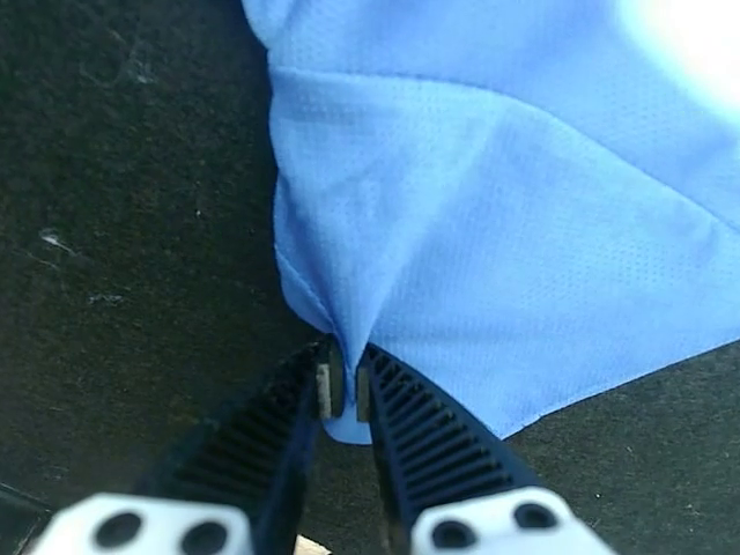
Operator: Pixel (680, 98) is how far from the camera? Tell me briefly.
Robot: It's 12.0 cm away.
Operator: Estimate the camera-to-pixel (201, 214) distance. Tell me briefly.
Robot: That's 15.0 cm.
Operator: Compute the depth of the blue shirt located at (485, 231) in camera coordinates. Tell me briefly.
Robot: 13.4 cm from the camera.
